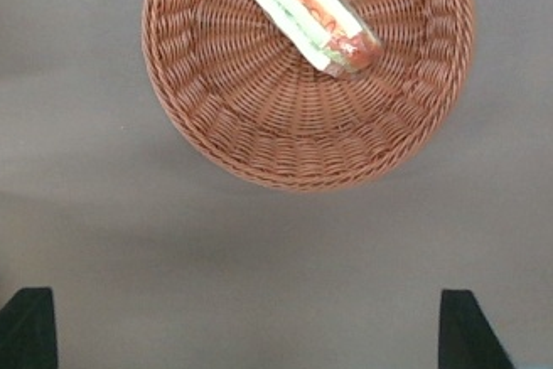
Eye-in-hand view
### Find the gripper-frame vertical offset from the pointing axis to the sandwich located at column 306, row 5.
up: 2.3 in

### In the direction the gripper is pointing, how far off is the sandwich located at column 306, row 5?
14.8 in

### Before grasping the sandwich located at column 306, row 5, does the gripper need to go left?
no

